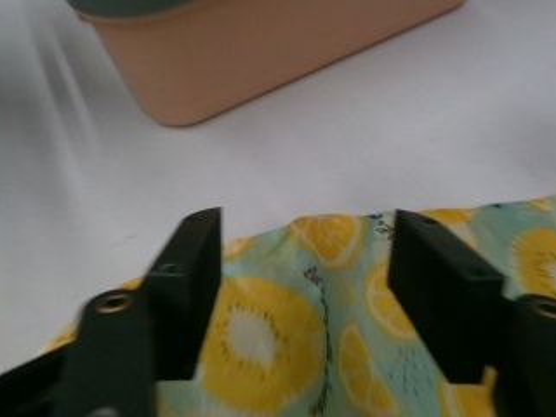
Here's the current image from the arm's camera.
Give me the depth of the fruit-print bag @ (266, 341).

15.5 centimetres

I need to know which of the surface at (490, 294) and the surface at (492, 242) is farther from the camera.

The surface at (492, 242)

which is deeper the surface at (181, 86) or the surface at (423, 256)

The surface at (181, 86)

